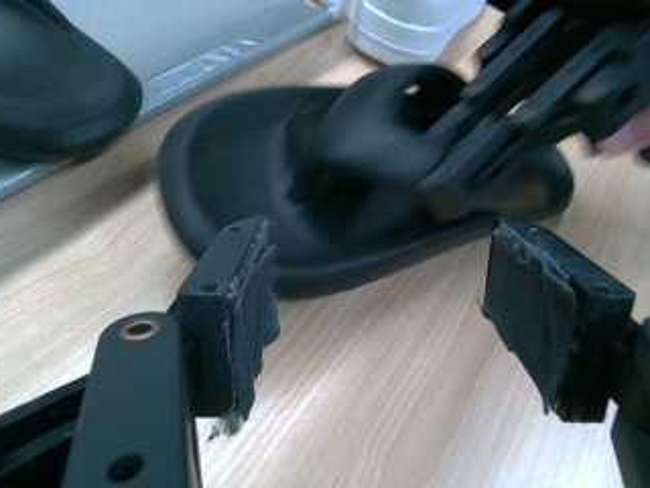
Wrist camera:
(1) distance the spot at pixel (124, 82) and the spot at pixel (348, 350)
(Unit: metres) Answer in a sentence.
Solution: They're about 0.19 meters apart.
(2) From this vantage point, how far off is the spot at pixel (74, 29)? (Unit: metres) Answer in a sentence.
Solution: It's 0.26 meters away.
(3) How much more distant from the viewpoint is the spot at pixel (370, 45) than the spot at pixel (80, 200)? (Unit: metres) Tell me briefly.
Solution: 0.11 meters farther.
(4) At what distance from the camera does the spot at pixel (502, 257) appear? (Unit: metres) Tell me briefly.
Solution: 0.10 meters or so.
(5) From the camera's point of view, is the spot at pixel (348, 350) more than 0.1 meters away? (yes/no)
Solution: Yes.
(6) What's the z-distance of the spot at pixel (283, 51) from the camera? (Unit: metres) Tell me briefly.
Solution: Roughly 0.35 meters from the viewpoint.
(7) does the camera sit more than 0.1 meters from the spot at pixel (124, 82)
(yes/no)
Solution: Yes.
